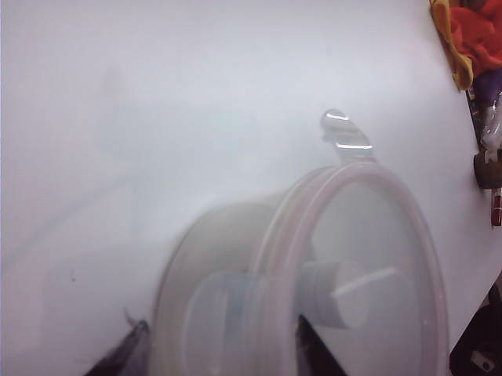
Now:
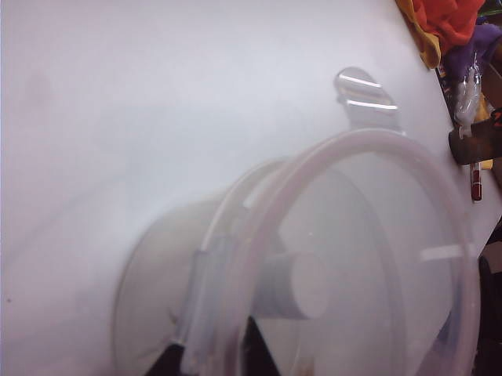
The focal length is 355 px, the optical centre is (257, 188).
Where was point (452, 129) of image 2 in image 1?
[477, 152]
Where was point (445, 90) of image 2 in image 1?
[473, 112]
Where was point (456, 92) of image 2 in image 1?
[484, 116]
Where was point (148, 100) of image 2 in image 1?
[204, 100]
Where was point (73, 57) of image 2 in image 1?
[142, 54]
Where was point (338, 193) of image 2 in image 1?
[379, 206]
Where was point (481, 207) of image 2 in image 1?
[499, 232]
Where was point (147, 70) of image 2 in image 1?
[205, 71]
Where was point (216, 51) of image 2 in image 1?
[267, 57]
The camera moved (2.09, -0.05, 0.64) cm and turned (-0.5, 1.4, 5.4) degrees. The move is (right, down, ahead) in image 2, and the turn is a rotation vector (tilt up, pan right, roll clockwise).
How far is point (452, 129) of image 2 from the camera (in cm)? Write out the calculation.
Match in image 1: (477, 152)
Lens distortion: small
Corrected for the turn = (477, 152) rotated by (0.5, -1.4, -5.4) degrees = (461, 130)
Disparity in x = 461 - 452 = 9 px, too small to triangulate
Depth ≈ 70.5 cm
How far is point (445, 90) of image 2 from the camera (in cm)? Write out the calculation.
Match in image 1: (473, 112)
Lens distortion: small
Corrected for the turn = (473, 112) rotated by (0.5, -1.4, -5.4) degrees = (454, 90)
Disparity in x = 454 - 445 = 9 px, too small to triangulate
Depth ≈ 71.2 cm
